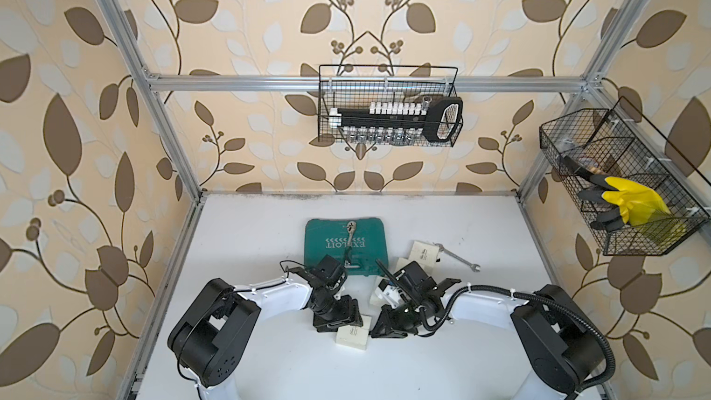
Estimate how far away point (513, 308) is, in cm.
51.9
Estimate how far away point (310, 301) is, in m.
0.689
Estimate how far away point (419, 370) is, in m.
0.845
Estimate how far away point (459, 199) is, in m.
1.231
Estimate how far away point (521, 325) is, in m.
0.485
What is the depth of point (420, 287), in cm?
75.1
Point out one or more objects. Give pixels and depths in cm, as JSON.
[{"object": "silver wrench on case", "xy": [351, 227], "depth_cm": 104.8}]
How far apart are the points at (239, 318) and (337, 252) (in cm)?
54.6
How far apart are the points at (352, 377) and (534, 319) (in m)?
0.516
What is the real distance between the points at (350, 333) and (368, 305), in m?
0.106
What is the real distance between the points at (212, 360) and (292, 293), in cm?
18.5
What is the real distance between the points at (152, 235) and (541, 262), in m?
1.169
